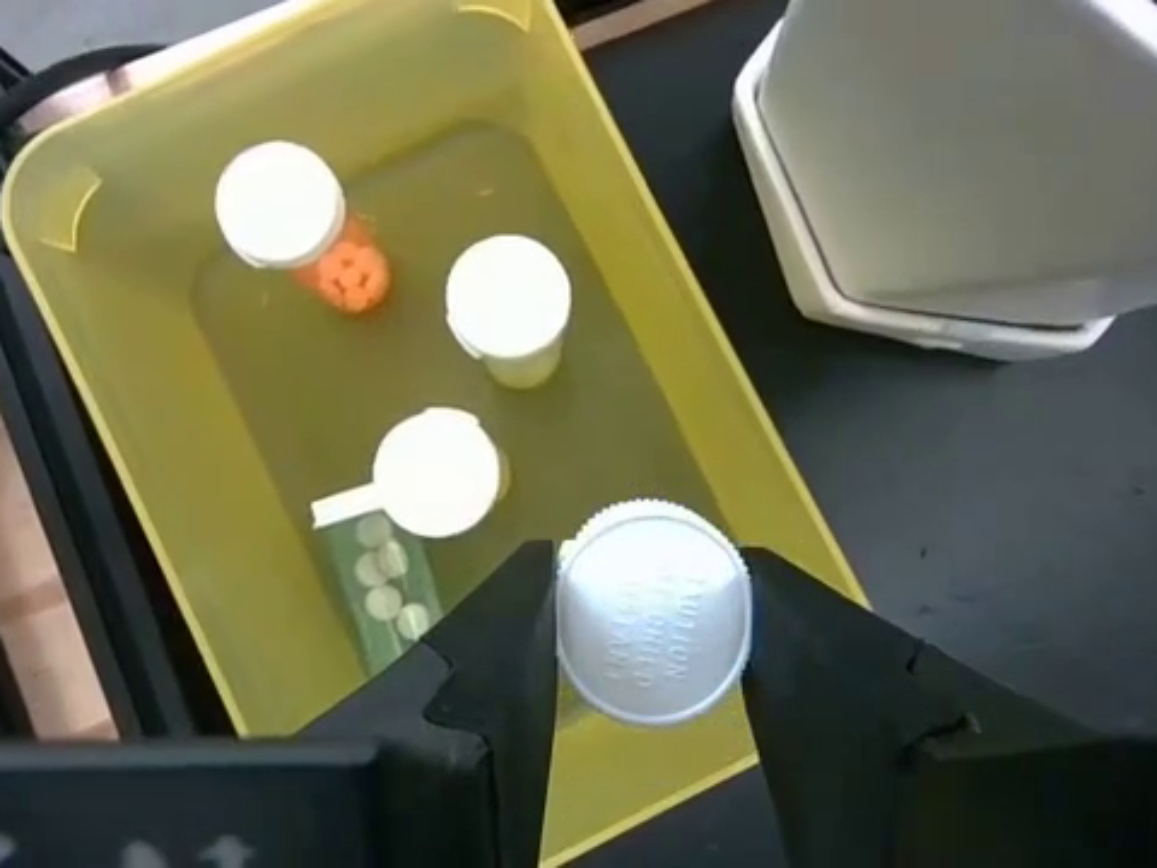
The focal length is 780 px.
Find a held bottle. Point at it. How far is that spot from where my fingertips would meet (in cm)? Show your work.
Where the fingertips would meet: at (650, 577), depth ≈ 11.0 cm
Held bottle: at (656, 613), depth ≈ 9.2 cm
Ahead = object depth - fingertip depth = 9.2 - 11.0 = -1.8 cm
Right of the fingertips ≈ -0.1 cm
Down from the fingertips ≈ 0.1 cm
Total distance = √(ahead² + right² + down²) = √((-1.8)² + (-0.1)² + 0.1²) = 1.8 cm
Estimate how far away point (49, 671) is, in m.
0.240
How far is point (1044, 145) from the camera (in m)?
0.131
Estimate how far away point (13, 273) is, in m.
0.227
